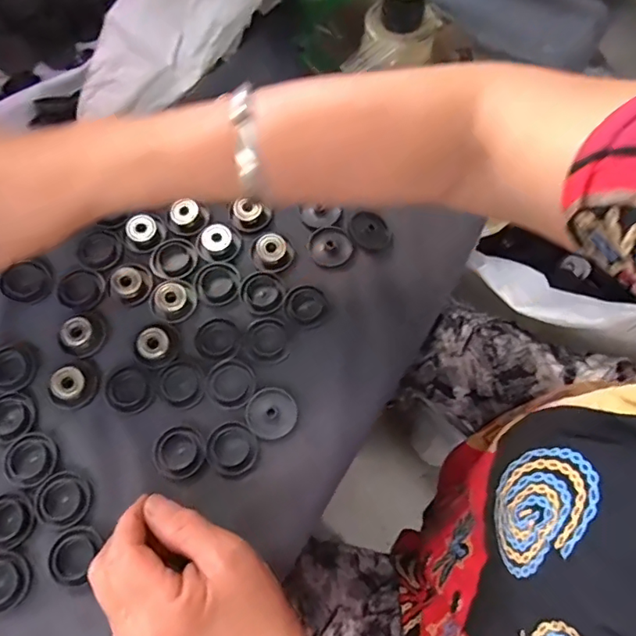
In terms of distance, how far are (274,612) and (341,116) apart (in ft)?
0.849

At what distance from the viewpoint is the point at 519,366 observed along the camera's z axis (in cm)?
44.7

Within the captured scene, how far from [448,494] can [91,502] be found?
0.310 meters

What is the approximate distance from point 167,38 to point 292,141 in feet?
0.844

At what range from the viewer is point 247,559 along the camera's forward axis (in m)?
0.279

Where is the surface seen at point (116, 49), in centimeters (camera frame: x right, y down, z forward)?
(-16.3, -21.7, 42.0)

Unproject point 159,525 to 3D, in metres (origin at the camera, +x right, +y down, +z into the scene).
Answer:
(-0.086, 0.113, 0.282)

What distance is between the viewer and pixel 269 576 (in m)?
0.286

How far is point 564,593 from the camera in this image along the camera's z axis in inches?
8.82

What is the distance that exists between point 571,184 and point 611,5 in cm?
40.3

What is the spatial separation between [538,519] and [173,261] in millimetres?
294

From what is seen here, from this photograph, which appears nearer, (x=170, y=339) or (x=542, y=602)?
(x=542, y=602)

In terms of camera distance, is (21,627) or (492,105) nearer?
(492,105)

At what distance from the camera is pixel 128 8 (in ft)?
1.430

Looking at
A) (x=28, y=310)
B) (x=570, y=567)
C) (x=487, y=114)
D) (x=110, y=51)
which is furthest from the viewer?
(x=110, y=51)

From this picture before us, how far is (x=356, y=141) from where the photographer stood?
26.2 cm

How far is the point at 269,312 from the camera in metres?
0.377

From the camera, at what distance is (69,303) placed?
1.240ft

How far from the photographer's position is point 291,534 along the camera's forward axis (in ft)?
1.058

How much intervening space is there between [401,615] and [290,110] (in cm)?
37.4

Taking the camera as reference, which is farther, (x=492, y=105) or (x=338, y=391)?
(x=338, y=391)

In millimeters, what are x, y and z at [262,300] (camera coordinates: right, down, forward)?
(-41, -13, 381)

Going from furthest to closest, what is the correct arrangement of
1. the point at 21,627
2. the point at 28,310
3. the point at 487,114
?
the point at 28,310, the point at 21,627, the point at 487,114
